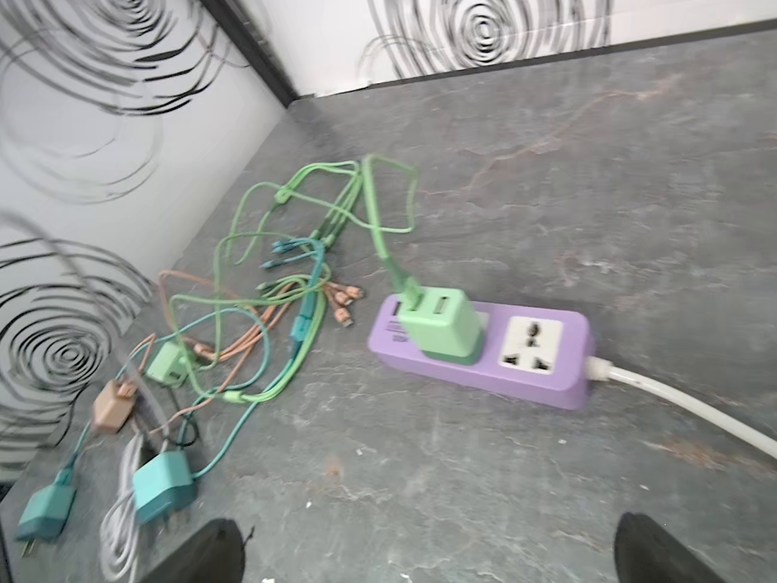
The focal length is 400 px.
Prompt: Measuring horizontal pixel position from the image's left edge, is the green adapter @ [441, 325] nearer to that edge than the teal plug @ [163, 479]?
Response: No

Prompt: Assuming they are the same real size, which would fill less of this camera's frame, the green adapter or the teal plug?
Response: The teal plug

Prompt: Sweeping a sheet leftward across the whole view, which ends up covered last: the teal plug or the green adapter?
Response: The teal plug

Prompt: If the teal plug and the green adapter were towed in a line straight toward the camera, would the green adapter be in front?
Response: Yes

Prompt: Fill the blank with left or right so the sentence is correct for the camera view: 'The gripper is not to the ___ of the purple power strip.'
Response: Right

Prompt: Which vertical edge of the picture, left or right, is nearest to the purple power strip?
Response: Right

